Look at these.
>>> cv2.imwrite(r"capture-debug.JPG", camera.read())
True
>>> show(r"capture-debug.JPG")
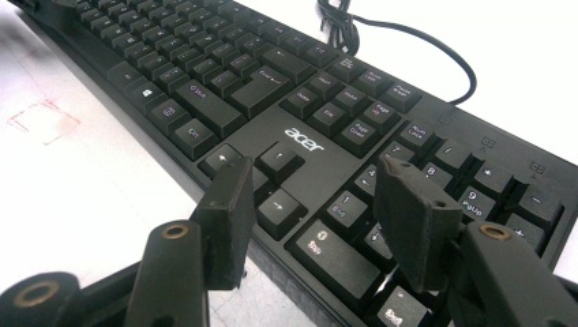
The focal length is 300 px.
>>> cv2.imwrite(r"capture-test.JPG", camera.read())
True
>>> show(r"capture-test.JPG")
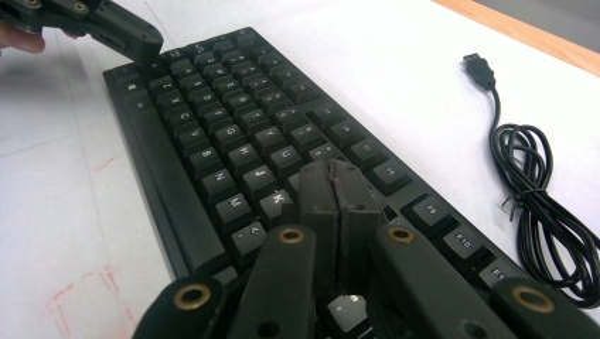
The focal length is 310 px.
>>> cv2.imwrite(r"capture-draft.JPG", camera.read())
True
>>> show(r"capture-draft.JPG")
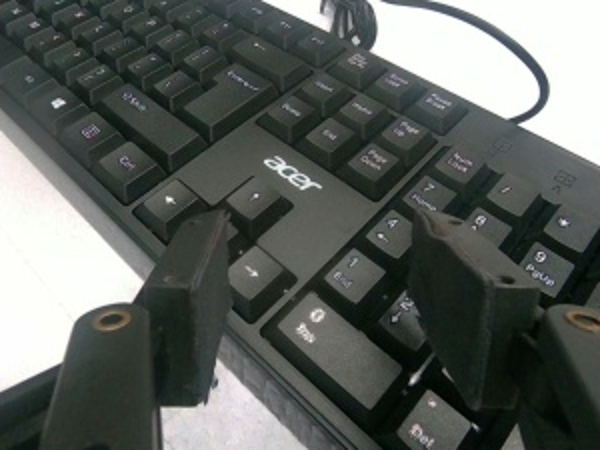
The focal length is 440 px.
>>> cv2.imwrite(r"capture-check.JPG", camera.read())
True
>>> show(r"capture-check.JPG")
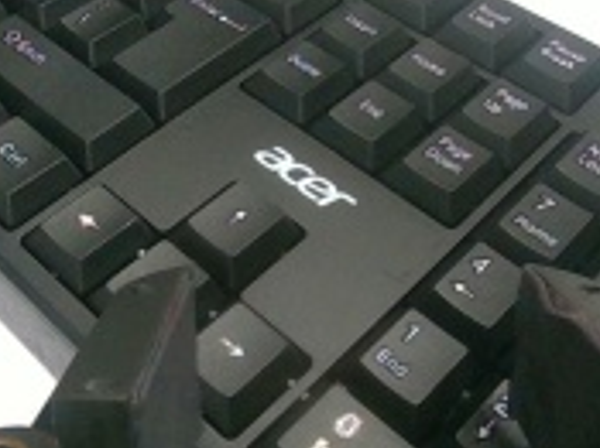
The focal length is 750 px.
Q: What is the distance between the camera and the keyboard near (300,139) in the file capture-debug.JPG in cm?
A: roughly 15.3 cm
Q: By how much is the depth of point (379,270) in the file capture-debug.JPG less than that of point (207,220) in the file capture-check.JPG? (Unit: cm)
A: 2.6 cm
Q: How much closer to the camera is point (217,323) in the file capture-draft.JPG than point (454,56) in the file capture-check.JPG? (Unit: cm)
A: 7.7 cm
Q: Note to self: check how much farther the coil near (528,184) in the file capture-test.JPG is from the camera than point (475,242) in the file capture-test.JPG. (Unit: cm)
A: roughly 3.7 cm
